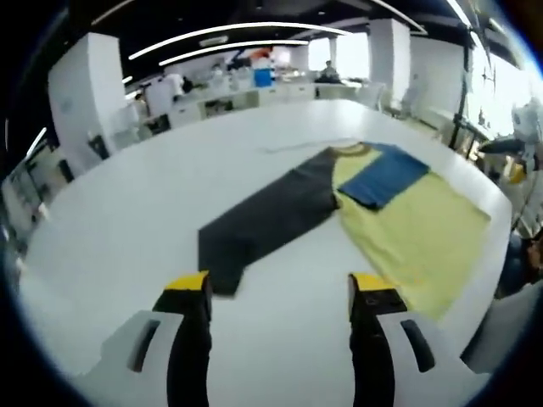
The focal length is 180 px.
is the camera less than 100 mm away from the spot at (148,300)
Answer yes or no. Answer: no
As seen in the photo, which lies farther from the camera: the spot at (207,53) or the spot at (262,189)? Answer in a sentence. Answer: I'd go with the spot at (207,53).
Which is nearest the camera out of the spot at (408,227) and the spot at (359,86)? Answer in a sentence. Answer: The closer one is the spot at (408,227).
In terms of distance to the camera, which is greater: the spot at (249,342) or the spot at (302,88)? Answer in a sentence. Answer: The spot at (302,88) is farther.
